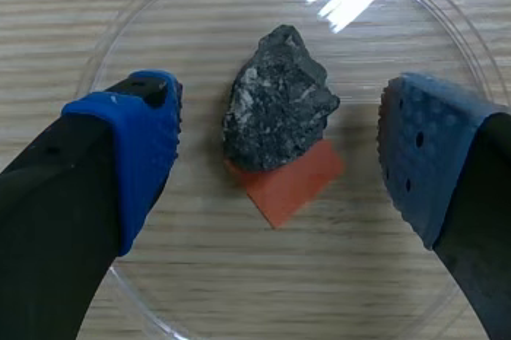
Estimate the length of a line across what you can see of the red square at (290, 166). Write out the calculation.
Actual span ≈ 2.1 cm
Edge pixels: (250, 197), (326, 140)
Span in the image = √((326 - 250)² + (197 - 140)²) = 95 px
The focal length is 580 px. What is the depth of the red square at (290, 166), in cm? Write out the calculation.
Depth = focal length × actual span / span in the image = 580 × 2.1 / 95 = 12.8 cm
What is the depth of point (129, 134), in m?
0.111
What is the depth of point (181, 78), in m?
0.128
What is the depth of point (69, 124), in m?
0.107
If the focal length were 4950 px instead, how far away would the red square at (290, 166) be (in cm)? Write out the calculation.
Depth = focal length × actual span / span in the image = 4950 × 2.1 / 95 = 109.4 cm
